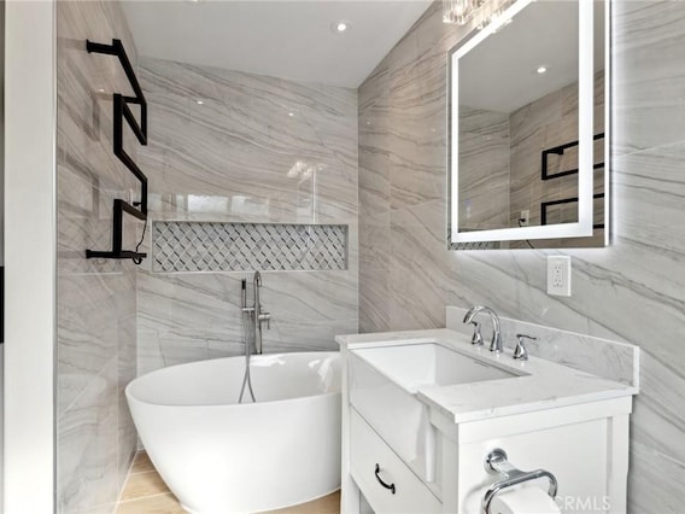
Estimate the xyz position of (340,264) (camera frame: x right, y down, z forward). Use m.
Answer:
(-0.02, 0.06, 2.88)

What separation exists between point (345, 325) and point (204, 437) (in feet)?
4.47

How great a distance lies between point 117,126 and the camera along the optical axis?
4.67ft

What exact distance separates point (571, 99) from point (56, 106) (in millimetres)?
1557

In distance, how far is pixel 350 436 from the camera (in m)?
1.44

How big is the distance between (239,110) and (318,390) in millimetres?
1977

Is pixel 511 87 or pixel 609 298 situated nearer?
pixel 609 298

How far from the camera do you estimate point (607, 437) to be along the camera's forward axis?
0.96m

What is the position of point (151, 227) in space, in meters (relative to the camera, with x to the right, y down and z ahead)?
(-1.25, -0.19, 2.36)

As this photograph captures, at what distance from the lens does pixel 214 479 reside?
64.2 inches

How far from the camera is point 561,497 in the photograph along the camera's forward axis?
2.93 ft

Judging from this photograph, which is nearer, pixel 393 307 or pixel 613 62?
pixel 613 62

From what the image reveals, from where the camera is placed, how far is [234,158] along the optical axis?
2530 mm

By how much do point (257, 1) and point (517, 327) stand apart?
1940mm

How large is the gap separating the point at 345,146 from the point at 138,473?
248 centimetres

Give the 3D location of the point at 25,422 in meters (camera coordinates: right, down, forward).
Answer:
(-0.90, 0.47, 1.01)

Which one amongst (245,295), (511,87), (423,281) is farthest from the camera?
(245,295)

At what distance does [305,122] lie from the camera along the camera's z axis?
2.71 metres

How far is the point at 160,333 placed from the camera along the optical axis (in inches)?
92.6

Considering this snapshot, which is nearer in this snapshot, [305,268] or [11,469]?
[11,469]

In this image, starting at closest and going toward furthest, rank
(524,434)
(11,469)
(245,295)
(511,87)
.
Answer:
(524,434) < (11,469) < (511,87) < (245,295)

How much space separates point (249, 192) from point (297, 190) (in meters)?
0.35

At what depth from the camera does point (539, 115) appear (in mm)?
1317
